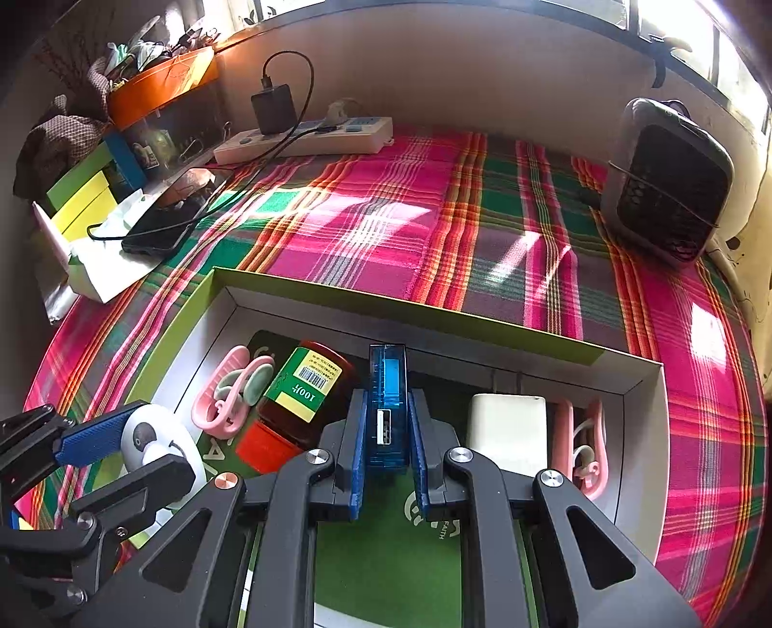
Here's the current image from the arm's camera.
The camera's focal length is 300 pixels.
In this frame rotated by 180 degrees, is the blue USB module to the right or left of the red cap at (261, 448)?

Left

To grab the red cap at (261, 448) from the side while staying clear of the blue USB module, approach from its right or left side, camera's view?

Left

